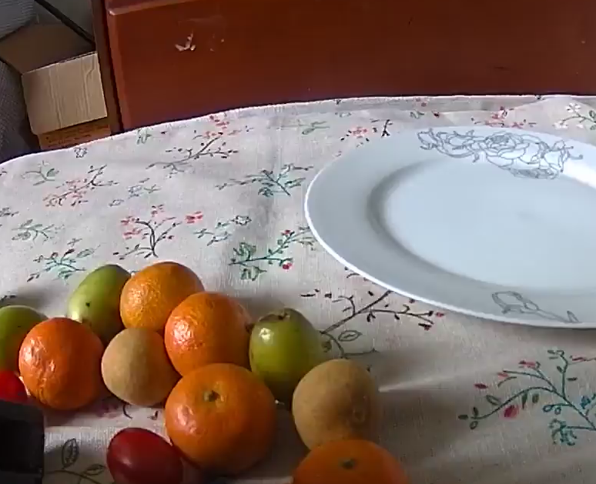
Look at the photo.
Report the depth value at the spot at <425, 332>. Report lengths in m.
Roughly 0.204 meters.

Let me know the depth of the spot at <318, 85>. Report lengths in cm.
41.7 centimeters or so.

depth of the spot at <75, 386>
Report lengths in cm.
Roughly 18.1 centimeters from the viewpoint.

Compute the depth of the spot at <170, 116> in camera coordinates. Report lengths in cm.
That's 43.0 centimeters.

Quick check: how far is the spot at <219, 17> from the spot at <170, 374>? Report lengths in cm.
Estimated: 29.2 centimeters.

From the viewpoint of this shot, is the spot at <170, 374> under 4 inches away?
No

